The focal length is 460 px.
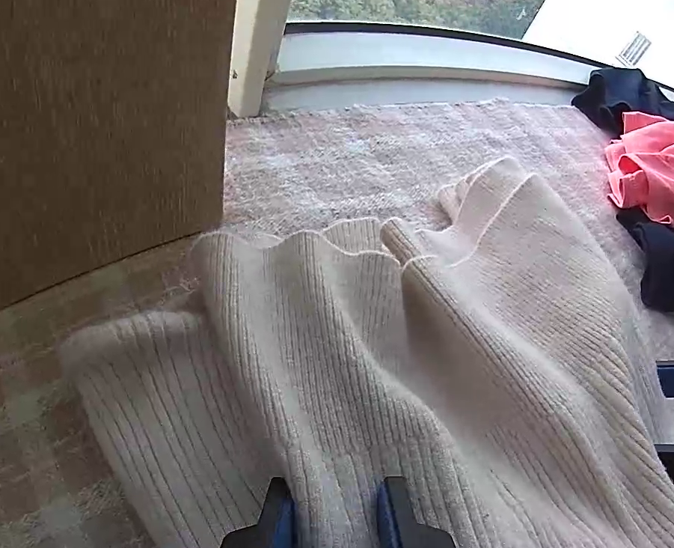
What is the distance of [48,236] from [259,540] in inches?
4.60

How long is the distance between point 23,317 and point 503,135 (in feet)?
0.927

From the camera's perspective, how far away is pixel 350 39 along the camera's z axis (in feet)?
0.888

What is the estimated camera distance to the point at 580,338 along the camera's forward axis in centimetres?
14.7

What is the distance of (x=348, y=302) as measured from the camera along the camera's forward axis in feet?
0.479

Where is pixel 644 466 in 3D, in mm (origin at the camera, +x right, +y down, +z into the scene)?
(104, 59, 119)

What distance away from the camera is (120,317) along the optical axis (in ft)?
0.476

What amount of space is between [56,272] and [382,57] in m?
0.229

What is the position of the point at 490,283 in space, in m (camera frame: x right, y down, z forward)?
(0.058, 0.002, 0.170)

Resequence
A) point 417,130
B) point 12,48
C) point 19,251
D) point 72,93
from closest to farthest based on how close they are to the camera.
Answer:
point 12,48 → point 72,93 → point 19,251 → point 417,130

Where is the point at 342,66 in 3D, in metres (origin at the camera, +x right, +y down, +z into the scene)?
(0.003, -0.126, 0.257)

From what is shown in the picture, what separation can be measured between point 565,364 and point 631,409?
2.9 centimetres

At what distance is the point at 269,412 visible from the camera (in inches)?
4.43

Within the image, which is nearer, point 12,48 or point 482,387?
point 12,48

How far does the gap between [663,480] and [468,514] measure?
79 millimetres

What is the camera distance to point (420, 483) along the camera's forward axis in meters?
0.108

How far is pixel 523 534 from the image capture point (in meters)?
0.105

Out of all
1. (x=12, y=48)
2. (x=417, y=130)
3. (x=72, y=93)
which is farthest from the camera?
(x=417, y=130)

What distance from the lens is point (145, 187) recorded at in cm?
14.4

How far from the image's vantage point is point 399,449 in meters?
0.112

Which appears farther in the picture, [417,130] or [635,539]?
[417,130]

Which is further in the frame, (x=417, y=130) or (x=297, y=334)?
(x=417, y=130)

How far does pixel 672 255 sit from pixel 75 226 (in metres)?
0.311
